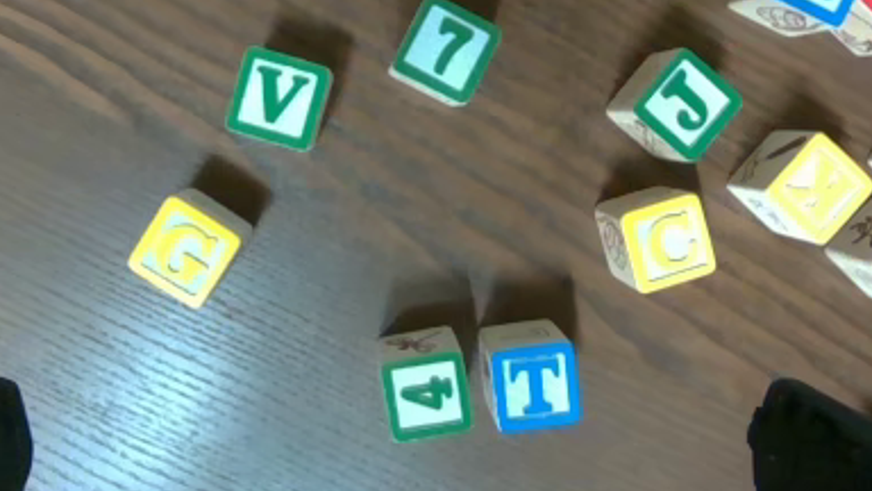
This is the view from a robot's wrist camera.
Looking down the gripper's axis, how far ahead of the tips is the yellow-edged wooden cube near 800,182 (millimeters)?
Something like 163 mm.

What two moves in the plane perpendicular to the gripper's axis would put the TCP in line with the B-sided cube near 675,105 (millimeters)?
To center the B-sided cube near 675,105 on the tool axis, the gripper moves 103 mm to the right and 24 mm down.

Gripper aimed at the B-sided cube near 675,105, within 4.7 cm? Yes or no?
No.

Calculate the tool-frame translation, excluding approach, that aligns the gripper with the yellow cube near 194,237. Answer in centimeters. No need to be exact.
The alignment correction needed for the yellow cube near 194,237 in the end effector's frame is 7 cm to the left and 6 cm down.

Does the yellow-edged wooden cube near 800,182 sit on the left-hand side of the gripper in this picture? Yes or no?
No.

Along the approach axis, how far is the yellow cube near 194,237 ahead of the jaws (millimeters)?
Roughly 149 mm.

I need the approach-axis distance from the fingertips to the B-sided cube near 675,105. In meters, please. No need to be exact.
Still 0.17 m.

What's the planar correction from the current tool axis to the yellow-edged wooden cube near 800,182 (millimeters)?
Move 150 mm to the right and 50 mm down.

